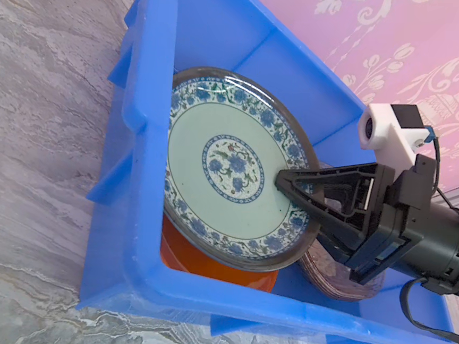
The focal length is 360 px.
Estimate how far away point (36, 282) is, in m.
0.203
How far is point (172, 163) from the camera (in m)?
0.242
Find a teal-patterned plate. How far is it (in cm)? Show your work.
Pixel: (236, 138)
Opposite edges: (236, 267), (252, 81)
Apparent size = sqrt((252 - 236)^2 + (267 - 81)^2) = 187 px
Real size: about 14.6 cm
Depth = focal length * real size / apparent size = 360 * 14.6 / 187 = 28.1 cm
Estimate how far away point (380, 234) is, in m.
0.236
